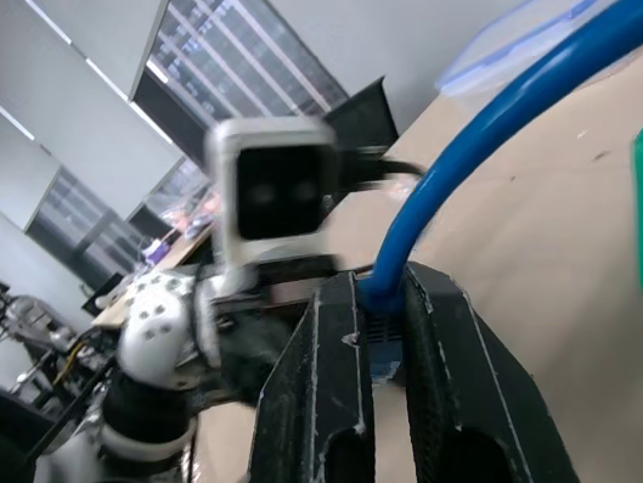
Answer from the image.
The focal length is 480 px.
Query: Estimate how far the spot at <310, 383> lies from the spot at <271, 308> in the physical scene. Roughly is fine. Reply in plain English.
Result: Roughly 14 cm in a straight line.
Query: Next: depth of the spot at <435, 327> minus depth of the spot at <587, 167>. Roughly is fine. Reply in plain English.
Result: About -27 cm.
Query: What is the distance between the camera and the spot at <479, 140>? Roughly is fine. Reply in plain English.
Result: Around 6 cm.
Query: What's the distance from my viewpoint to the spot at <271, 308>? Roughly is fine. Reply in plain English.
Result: 21 cm, roughly.
